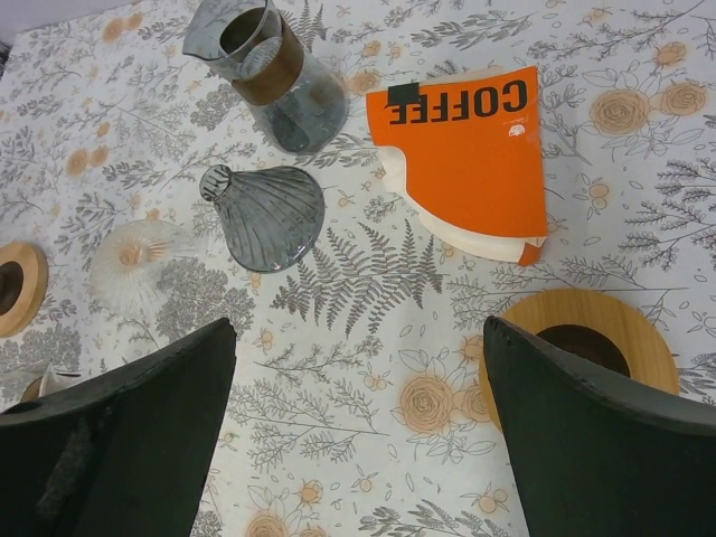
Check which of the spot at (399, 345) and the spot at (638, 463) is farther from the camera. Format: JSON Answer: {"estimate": "spot at (399, 345)"}
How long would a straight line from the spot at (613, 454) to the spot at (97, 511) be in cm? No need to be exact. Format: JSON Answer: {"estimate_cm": 9}
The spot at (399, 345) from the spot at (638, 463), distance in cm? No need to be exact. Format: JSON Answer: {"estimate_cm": 28}
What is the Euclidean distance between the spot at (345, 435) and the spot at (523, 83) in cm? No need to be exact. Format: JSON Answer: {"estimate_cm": 29}
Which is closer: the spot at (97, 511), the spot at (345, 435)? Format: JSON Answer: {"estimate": "spot at (97, 511)"}
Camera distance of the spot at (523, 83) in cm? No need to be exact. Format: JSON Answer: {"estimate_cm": 31}
